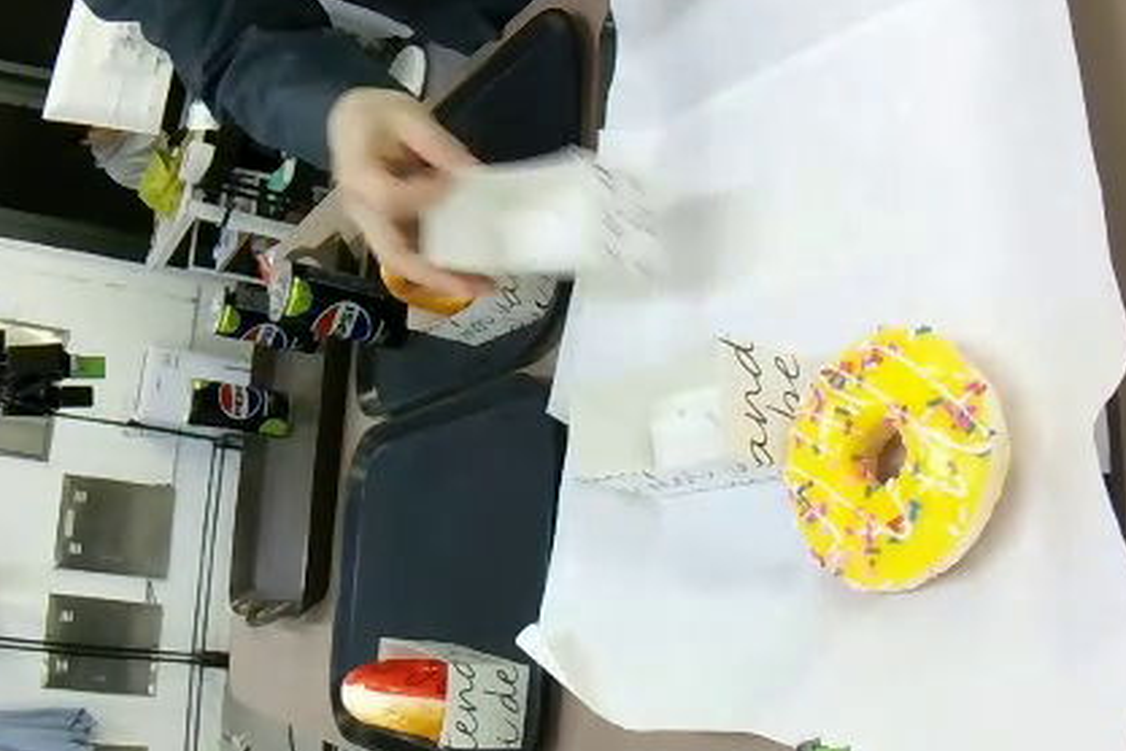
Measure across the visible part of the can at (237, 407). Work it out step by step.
Physical size ≈ 9.3 cm
Edges: (193, 401), (287, 414)
Size in the image = √((287 − 193)² + (414 − 401)²) = 95 px
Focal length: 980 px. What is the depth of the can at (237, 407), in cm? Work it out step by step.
Depth = focal length × physical size ÷ size in the image = 980 × 9.3 ÷ 95 = 95.9 cm
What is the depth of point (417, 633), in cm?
68.9
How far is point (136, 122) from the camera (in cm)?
214.0
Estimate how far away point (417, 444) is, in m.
0.709
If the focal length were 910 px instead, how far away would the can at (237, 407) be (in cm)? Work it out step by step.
Depth = focal length × physical size ÷ size in the image = 910 × 9.3 ÷ 95 = 89.1 cm
